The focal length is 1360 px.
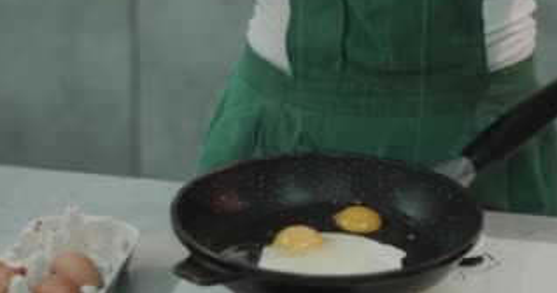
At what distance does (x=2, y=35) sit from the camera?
109 inches

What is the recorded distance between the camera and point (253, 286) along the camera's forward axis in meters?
1.06

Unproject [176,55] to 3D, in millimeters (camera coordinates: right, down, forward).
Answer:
(-203, -180, 2691)

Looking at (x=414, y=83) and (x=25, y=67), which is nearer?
(x=414, y=83)

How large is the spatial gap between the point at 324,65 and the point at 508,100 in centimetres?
21

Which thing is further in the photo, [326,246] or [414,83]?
[414,83]

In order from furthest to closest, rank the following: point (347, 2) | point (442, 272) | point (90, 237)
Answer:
point (347, 2) > point (90, 237) > point (442, 272)

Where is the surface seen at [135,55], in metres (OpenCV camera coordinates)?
(-0.29, -0.18, 2.72)

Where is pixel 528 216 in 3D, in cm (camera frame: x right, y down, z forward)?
(25, 7, 140)

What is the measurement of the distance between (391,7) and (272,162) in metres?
0.29

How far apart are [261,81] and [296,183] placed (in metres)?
0.31

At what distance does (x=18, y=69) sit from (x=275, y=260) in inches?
68.5

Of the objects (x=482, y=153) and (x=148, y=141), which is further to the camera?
(x=148, y=141)

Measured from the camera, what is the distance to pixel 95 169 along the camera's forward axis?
9.24ft

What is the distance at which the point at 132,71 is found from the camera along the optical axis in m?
2.73

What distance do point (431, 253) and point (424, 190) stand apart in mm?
73

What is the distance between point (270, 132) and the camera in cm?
156

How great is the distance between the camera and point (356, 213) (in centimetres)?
124

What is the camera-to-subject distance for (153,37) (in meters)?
2.69

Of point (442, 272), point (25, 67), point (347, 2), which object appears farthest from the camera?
point (25, 67)

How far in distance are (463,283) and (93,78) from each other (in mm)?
1631

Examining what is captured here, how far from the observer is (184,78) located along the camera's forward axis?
8.87 ft

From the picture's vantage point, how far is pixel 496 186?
4.92 feet
